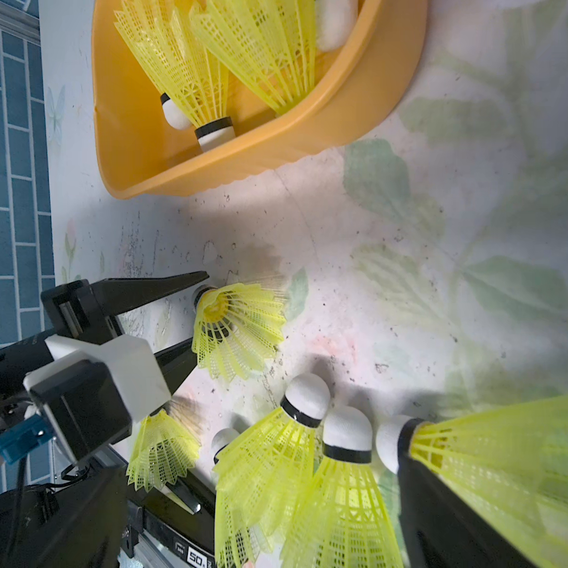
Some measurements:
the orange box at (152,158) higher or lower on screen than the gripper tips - Higher.
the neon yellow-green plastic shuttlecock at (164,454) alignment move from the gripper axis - Left 8.4 centimeters, down 17.3 centimeters.
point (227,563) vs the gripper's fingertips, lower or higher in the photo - Lower.
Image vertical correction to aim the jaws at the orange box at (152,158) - Up.
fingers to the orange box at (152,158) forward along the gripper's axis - 24.8 centimeters.
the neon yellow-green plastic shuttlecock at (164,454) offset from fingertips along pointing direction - 14.3 centimeters.
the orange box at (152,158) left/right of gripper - Left.
